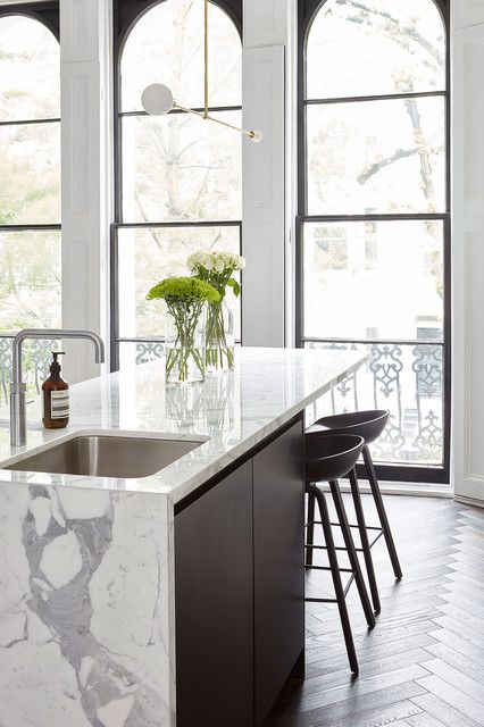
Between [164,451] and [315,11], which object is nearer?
[164,451]

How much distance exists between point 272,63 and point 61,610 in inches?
177

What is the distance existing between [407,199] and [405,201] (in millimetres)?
20

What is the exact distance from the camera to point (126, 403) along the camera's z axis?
9.43ft

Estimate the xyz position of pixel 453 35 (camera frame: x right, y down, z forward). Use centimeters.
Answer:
(125, -193, 524)

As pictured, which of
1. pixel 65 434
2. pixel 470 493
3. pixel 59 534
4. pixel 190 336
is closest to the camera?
pixel 59 534

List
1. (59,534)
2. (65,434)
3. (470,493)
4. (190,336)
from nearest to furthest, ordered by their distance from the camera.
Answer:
(59,534)
(65,434)
(190,336)
(470,493)

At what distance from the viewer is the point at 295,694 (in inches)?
118

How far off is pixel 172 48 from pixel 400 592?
3927mm

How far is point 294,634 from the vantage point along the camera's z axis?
9.80ft

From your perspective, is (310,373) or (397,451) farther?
(397,451)

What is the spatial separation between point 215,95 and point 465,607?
3724mm

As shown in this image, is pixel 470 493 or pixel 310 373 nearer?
pixel 310 373

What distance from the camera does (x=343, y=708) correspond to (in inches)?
114

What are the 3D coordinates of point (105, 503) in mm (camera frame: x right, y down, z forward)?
(-275, 282, 1791)

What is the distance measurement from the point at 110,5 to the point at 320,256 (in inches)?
89.0

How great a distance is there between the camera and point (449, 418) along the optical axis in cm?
560

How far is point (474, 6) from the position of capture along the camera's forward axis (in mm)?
5172

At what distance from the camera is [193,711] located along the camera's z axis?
6.52 feet

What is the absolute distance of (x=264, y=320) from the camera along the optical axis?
226 inches

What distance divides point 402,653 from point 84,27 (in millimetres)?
4589

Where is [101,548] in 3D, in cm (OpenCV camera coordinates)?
(-29, 38, 181)

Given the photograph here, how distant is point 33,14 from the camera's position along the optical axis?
6270mm
